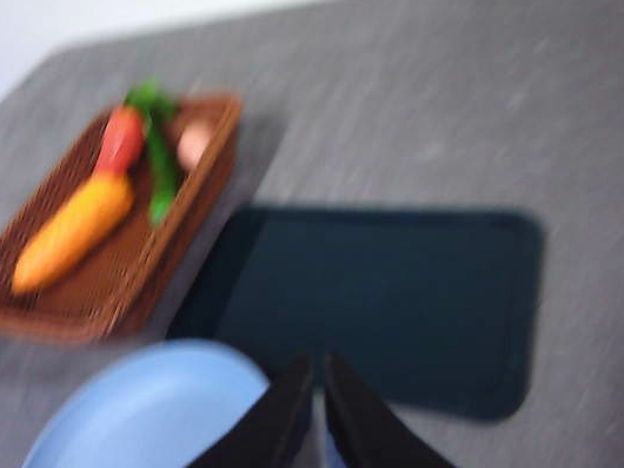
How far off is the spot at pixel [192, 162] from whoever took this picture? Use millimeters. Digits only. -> 505
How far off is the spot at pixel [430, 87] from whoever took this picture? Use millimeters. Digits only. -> 524
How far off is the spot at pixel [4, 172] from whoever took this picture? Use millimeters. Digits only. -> 719
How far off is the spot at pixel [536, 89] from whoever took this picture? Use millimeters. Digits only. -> 472
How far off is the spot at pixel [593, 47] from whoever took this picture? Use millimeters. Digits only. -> 482
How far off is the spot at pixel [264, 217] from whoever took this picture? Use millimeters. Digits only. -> 474
